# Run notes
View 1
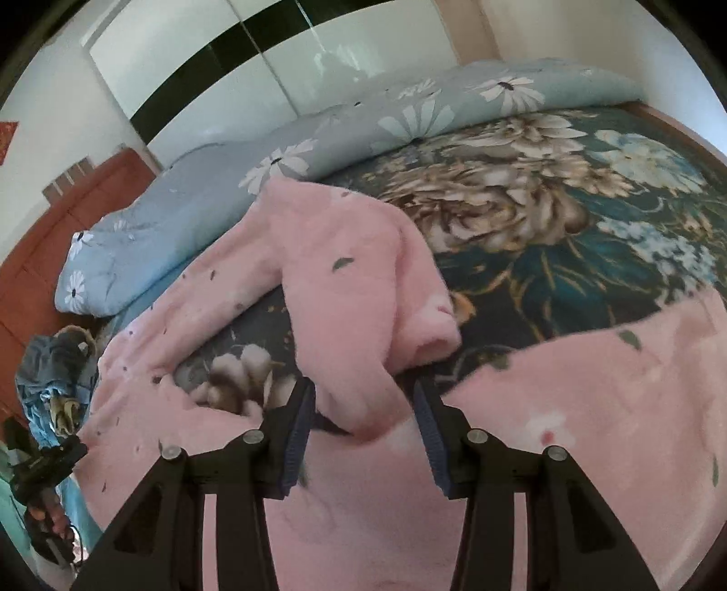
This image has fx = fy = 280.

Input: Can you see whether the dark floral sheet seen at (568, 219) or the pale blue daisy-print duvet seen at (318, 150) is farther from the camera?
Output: the pale blue daisy-print duvet
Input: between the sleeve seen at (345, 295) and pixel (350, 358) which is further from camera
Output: the sleeve seen at (345, 295)
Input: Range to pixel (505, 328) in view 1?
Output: 15.3 cm
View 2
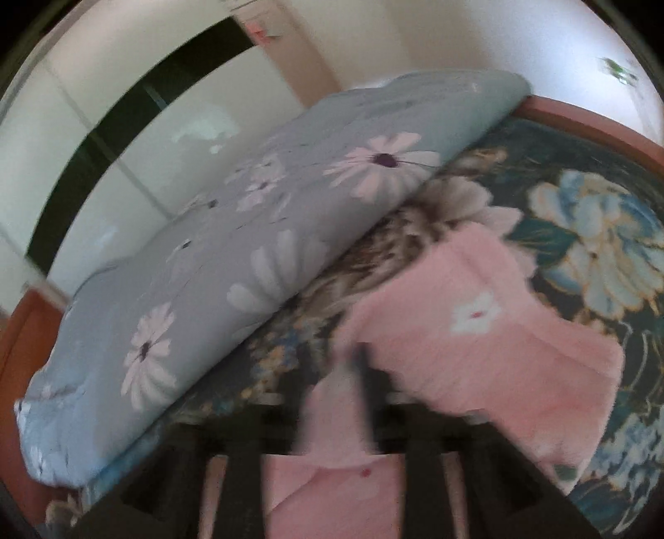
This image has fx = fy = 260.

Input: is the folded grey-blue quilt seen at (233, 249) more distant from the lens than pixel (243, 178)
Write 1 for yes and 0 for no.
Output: 0
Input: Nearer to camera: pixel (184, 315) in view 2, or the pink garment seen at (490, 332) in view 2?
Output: the pink garment seen at (490, 332) in view 2
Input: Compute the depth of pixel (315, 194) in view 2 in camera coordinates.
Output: 29.7 cm
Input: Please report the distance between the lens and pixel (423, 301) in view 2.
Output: 21.6 cm
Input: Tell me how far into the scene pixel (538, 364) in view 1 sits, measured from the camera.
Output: 12.4 cm
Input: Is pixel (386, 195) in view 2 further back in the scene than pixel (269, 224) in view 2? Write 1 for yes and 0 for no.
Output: 0
